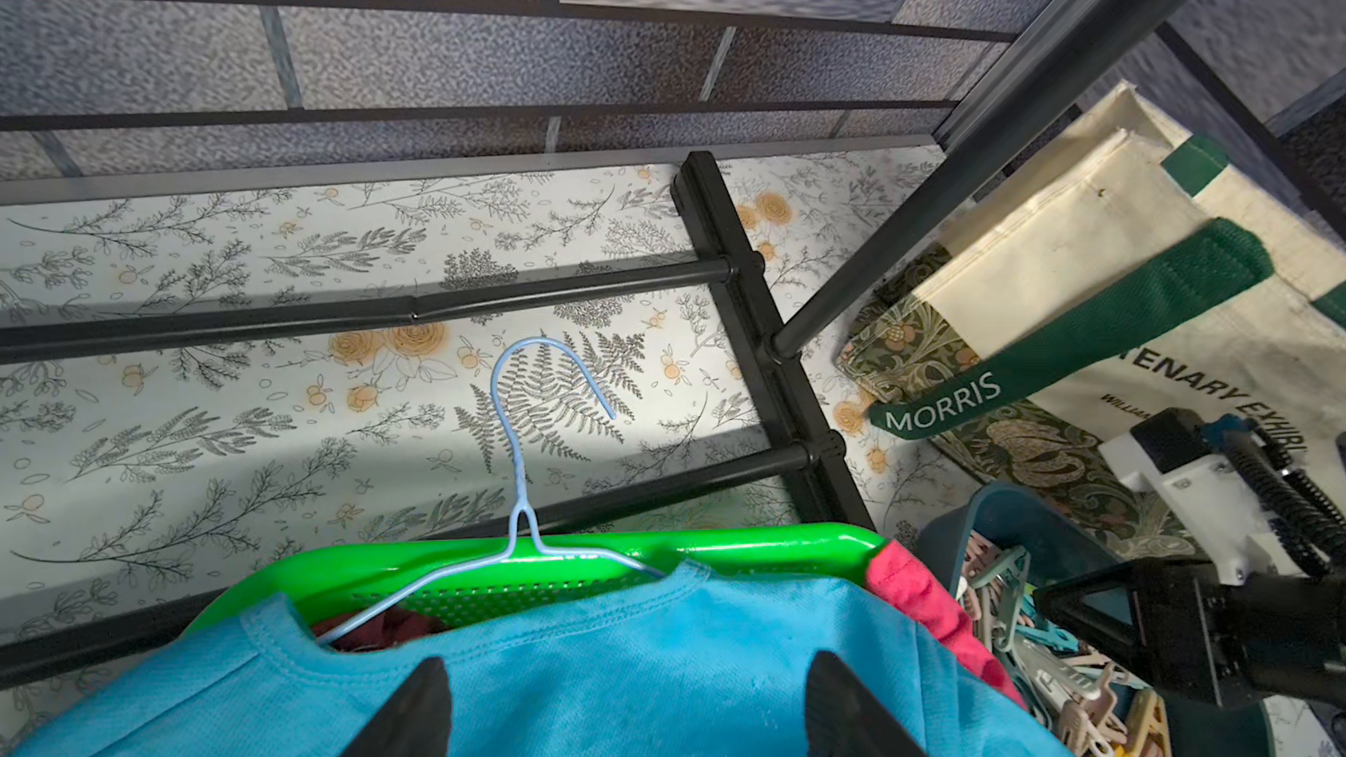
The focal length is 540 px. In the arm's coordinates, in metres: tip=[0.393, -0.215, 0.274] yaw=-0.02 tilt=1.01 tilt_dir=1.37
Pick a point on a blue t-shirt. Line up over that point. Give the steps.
Blue t-shirt: pixel (626, 739)
Where the gripper would land: (516, 690)
Offset right in the image ~ 0.048 m
Offset up in the image ~ -0.018 m
Image right, in the arm's axes = (cos(yaw), sin(yaw)) = (cos(-0.02), sin(-0.02)) = (1.000, -0.020)
Image up, in the arm's axes = (-sin(yaw), cos(yaw)) = (0.020, 1.000)
Move = offset right * image right + offset up * image up = 0.048 * (1.000, -0.020) + (-0.018) * (0.020, 1.000) = (0.048, -0.019) m
Goal = tip + move = (0.393, -0.215) + (0.048, -0.019) = (0.441, -0.234) m
Length of the move = sqrt(0.048**2 + (-0.019)**2) = 0.052 m
Lined up before the move (within 0.02 m)? 0.052 >= 0.02, so no
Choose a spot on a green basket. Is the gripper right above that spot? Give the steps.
Green basket: pixel (338, 579)
Where the gripper would land: (516, 690)
Offset right in the image ~ -0.079 m
Offset up in the image ~ 0.037 m
Image right, in the arm's axes = (cos(yaw), sin(yaw)) = (cos(-0.02), sin(-0.02)) = (1.000, -0.020)
Image up, in the arm's axes = (-sin(yaw), cos(yaw)) = (0.020, 1.000)
Move = offset right * image right + offset up * image up = -0.079 * (1.000, -0.020) + 0.037 * (0.020, 1.000) = (-0.078, 0.039) m
Goal = tip + move = (0.393, -0.215) + (-0.078, 0.039) = (0.315, -0.176) m
Length of the move = sqrt((-0.078)**2 + 0.039**2) = 0.087 m
Lined up (within 0.02 m)? 0.087 >= 0.02, so no
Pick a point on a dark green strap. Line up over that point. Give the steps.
Dark green strap: pixel (1217, 263)
Where the gripper would land: (516, 690)
Offset right in the image ~ 0.342 m
Offset up in the image ~ 0.188 m
Image right, in the arm's axes = (cos(yaw), sin(yaw)) = (cos(-0.02), sin(-0.02)) = (1.000, -0.020)
Image up, in the arm's axes = (-sin(yaw), cos(yaw)) = (0.020, 1.000)
Move = offset right * image right + offset up * image up = 0.342 * (1.000, -0.020) + 0.188 * (0.020, 1.000) = (0.346, 0.181) m
Goal = tip + move = (0.393, -0.215) + (0.346, 0.181) = (0.739, -0.034) m
Length of the move = sqrt(0.346**2 + 0.181**2) = 0.390 m
Lined up before the move (within 0.02 m)? 0.390 >= 0.02, so no
